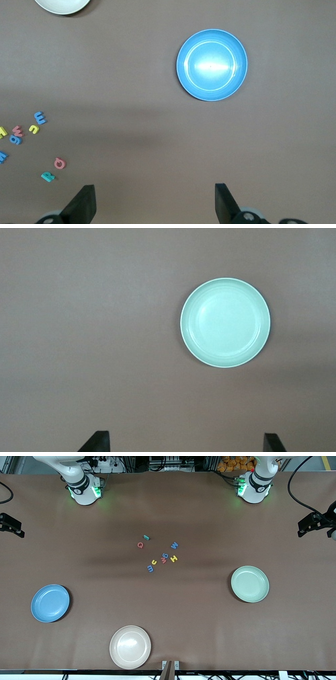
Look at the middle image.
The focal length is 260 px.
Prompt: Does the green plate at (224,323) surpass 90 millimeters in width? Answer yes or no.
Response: Yes.

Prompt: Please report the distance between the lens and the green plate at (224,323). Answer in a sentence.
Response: From the viewpoint of this photo, the green plate at (224,323) is 0.598 meters away.

